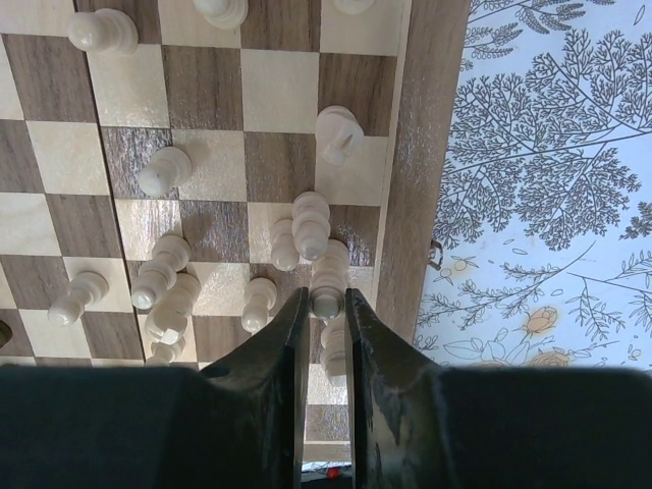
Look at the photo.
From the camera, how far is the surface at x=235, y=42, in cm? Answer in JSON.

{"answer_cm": 14.9}

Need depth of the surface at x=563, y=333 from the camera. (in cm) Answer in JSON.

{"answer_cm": 24.6}

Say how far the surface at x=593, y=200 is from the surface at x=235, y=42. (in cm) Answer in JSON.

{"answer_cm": 19.1}

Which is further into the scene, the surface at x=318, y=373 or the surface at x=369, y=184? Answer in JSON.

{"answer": "surface at x=318, y=373"}

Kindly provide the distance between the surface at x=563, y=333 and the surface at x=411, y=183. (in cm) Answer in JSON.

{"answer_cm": 15.3}

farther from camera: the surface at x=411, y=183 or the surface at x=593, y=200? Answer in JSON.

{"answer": "surface at x=593, y=200"}

